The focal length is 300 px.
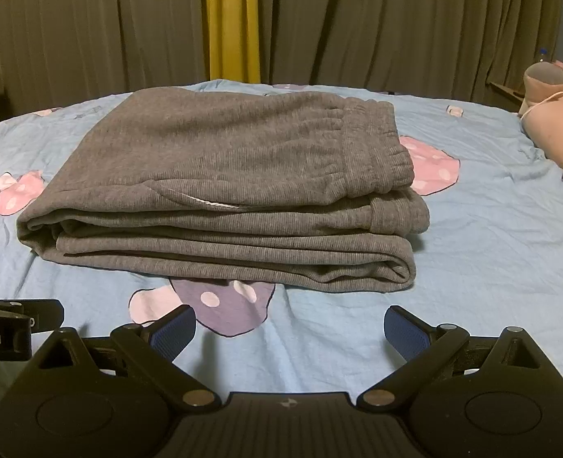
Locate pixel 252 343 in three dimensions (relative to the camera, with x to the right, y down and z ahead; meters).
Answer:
(-0.017, 0.067, 0.172)

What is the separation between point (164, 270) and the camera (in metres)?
0.203

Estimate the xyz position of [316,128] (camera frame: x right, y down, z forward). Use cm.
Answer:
(3.1, -9.0, 26.5)

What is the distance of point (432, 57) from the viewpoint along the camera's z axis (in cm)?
100.1

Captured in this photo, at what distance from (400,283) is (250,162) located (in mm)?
137

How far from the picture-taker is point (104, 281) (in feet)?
0.662

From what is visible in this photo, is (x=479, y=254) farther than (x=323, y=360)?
Yes

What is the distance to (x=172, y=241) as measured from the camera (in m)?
0.197

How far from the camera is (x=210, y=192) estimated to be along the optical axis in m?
0.184

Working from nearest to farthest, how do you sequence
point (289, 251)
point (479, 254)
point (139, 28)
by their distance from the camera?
point (289, 251), point (479, 254), point (139, 28)

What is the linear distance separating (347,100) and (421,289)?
0.615ft

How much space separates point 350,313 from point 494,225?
19.0 cm

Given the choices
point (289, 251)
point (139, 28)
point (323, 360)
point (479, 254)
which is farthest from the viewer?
point (139, 28)

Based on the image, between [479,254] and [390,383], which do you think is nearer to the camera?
[390,383]

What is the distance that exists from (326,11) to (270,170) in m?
1.112

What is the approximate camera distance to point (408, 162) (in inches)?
7.72

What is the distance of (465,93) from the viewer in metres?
1.049

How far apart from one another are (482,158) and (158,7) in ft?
4.079

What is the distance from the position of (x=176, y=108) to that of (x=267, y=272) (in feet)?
0.716

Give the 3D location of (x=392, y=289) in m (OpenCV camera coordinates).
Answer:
(0.078, 0.042, 0.203)

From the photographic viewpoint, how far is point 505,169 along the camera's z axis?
12.85 inches

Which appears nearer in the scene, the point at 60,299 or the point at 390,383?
the point at 390,383

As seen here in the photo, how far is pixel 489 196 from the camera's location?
0.291 meters
